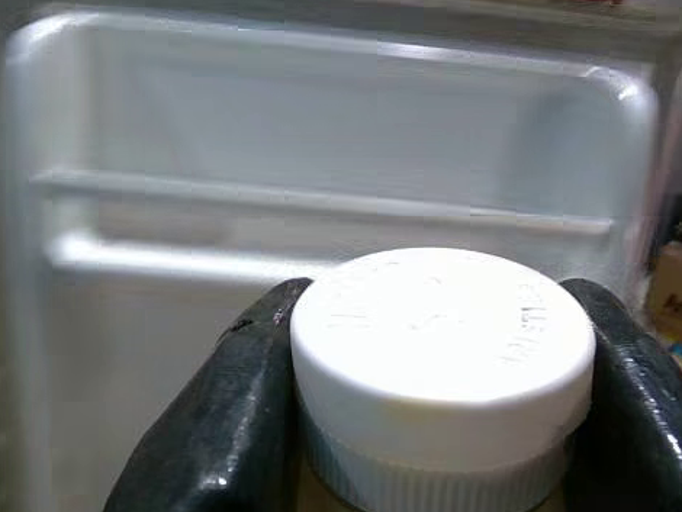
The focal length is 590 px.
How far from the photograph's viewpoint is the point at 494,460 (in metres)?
0.06

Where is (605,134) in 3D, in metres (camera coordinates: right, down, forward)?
(0.150, -0.069, 0.325)

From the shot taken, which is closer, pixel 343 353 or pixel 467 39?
pixel 343 353

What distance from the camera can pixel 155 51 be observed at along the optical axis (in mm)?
359

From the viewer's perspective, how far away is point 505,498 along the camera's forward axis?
0.208 feet

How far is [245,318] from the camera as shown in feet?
0.27

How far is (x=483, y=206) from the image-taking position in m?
0.38

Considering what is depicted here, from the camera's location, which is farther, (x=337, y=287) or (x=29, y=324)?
(x=29, y=324)

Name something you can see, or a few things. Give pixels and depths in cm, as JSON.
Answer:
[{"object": "bottle", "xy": [434, 444], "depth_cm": 5.9}]

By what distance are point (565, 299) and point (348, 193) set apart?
1.010 feet

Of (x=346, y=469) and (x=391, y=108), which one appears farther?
(x=391, y=108)

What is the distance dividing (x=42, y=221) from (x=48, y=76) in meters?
0.08

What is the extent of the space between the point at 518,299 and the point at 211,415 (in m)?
0.04

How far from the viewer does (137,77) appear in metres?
0.36

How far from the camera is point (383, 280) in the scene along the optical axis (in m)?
0.08

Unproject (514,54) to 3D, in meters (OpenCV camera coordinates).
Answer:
(0.107, -0.124, 0.359)

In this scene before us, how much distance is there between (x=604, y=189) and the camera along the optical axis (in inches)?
12.96

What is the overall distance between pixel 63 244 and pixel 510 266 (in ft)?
0.98
